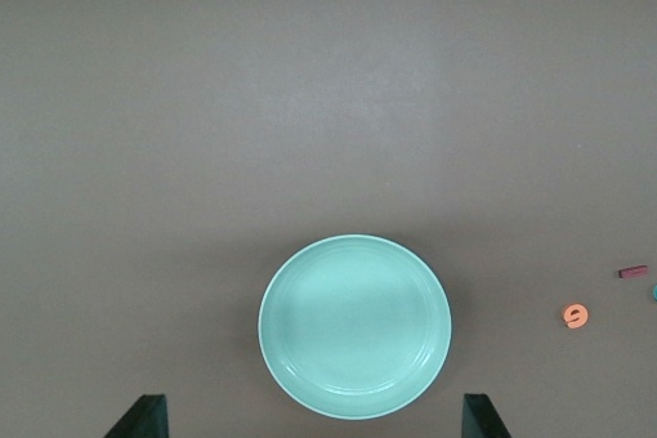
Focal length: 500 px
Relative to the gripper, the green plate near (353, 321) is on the right.
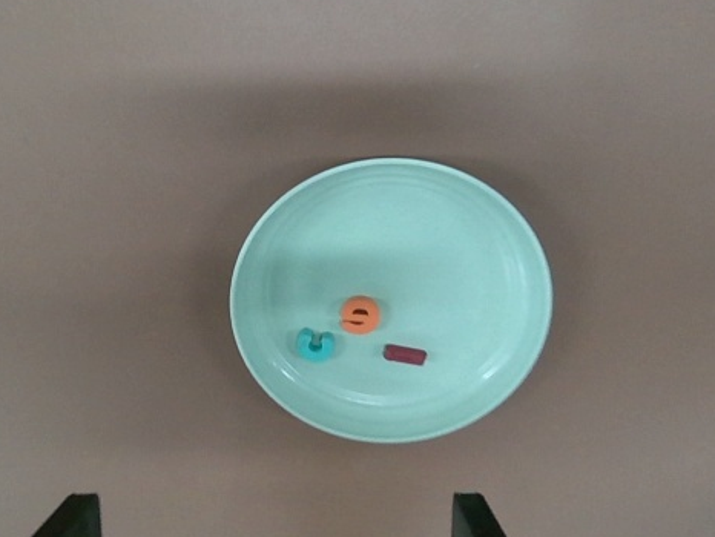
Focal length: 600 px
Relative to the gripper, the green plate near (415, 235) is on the right.
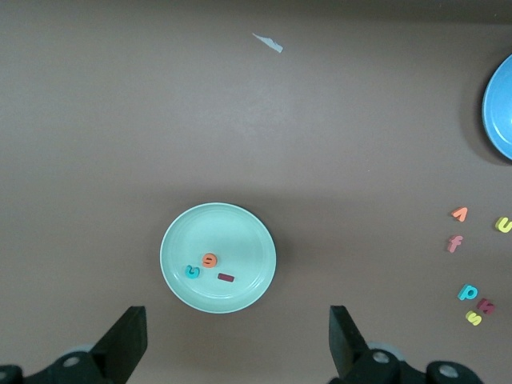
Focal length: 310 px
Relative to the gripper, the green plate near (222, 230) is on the left.
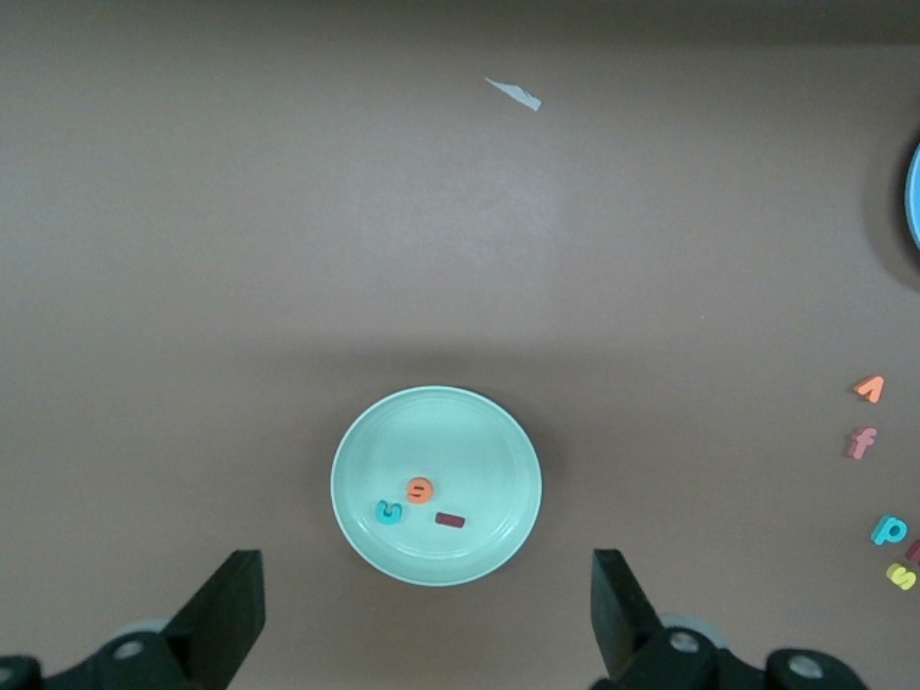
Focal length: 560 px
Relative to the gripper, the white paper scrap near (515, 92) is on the right.
